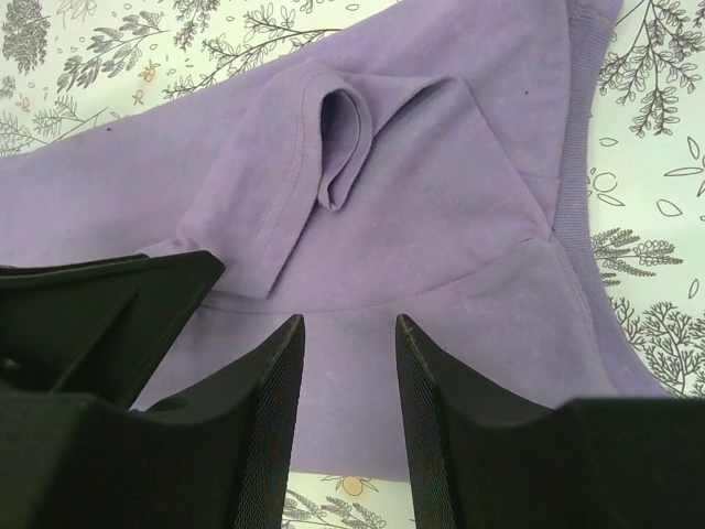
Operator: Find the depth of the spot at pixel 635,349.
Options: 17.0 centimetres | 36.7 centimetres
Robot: 17.0 centimetres
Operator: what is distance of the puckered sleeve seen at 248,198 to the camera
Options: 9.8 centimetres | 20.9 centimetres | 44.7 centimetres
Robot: 20.9 centimetres
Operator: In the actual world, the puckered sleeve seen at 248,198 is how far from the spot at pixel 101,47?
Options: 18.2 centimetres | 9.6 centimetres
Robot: 18.2 centimetres
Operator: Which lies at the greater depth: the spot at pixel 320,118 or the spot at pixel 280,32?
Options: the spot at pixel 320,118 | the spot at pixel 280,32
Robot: the spot at pixel 280,32
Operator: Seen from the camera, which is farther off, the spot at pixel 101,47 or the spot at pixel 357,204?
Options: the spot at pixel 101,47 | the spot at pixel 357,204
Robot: the spot at pixel 101,47
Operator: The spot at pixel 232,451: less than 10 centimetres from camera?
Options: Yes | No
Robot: Yes
